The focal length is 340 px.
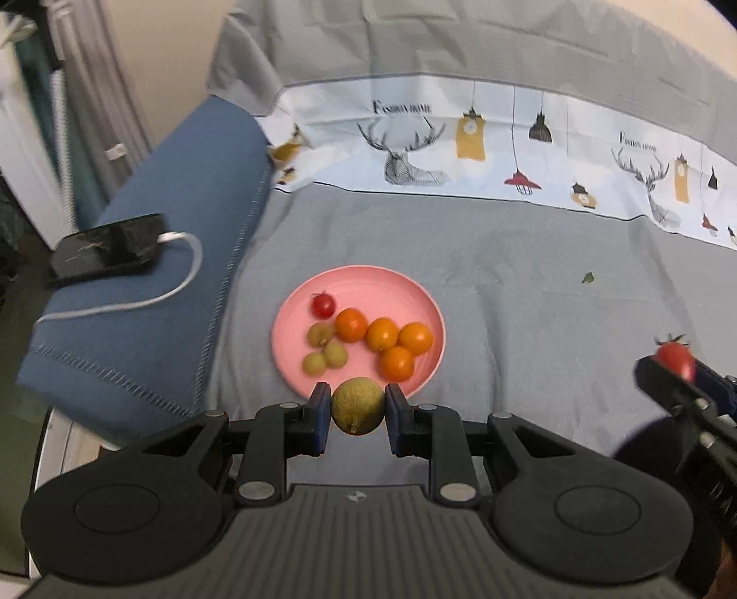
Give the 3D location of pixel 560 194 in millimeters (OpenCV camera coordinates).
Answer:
(405, -230, 578)

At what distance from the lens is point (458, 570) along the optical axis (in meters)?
0.04

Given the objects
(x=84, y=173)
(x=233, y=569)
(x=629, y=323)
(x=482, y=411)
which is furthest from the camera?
(x=84, y=173)

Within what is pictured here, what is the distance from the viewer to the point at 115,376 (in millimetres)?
238

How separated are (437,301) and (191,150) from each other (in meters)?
0.43

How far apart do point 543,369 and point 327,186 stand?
0.47 m

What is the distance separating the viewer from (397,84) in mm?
579

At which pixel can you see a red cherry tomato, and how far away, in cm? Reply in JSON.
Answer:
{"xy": [324, 305], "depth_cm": 41.9}

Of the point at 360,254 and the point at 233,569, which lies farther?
the point at 360,254

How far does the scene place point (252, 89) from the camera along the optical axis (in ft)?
1.84

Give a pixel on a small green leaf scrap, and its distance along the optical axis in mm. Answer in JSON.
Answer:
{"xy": [588, 278], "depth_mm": 456}

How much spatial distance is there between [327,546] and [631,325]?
54.5 cm

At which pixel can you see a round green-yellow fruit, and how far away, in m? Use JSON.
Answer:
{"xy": [358, 406], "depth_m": 0.127}

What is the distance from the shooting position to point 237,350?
0.38 metres

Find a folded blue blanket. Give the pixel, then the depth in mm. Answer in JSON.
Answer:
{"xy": [152, 277], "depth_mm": 298}

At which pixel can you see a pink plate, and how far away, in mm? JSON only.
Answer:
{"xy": [396, 288], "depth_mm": 441}

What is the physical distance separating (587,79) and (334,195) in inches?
25.55

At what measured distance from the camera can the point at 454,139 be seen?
64.4cm

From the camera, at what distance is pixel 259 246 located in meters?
0.49

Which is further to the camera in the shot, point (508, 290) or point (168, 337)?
point (508, 290)

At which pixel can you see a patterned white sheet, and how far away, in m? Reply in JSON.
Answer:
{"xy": [483, 143], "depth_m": 0.637}

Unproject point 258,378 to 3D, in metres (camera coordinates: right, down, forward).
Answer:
(-0.116, 0.080, 0.375)

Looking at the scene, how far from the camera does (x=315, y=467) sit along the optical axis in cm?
32.9
